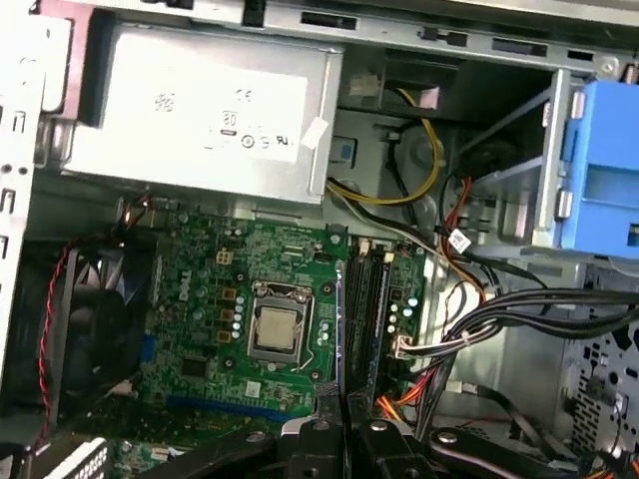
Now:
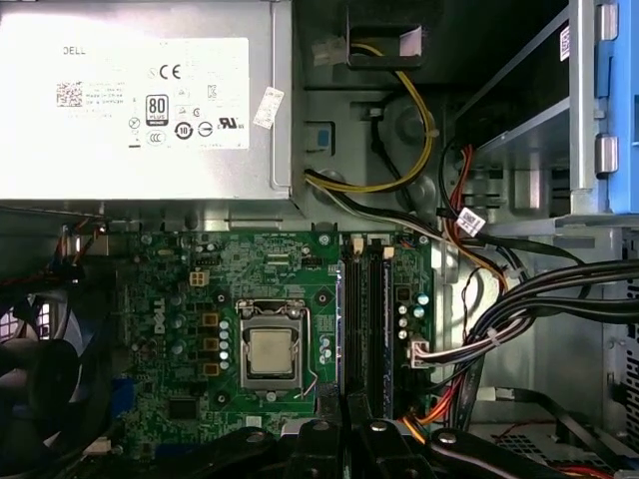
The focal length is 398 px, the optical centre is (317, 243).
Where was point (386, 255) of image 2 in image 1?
[387, 260]
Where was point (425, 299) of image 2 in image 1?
[414, 302]
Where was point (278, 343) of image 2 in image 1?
[283, 322]
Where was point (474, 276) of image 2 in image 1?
[459, 288]
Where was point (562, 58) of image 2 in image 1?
[544, 124]
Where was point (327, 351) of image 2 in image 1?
[325, 335]
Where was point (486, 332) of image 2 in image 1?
[461, 334]
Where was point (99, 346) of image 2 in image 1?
[137, 302]
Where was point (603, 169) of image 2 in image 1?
[560, 214]
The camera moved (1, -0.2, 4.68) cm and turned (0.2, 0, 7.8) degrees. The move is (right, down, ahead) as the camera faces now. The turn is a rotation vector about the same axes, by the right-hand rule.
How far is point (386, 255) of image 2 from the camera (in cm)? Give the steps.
Same point in image 1: (387, 260)
Lens distortion: small
Without the rotation = (387, 260) rotated by (-0.2, 0, -7.8) degrees = (389, 252)
Parallax in x = 389 - 386 = 3 px, too small to triangulate
Estimated depth ≈ 27.3 cm
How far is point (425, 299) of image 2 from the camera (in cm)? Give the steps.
Same point in image 1: (414, 302)
Lens distortion: small
Without the rotation = (414, 302) rotated by (-0.2, 0, -7.8) degrees = (421, 290)
Parallax in y = 290 - 299 = -9 px, too small to triangulate
Estimated depth ≈ 28.3 cm
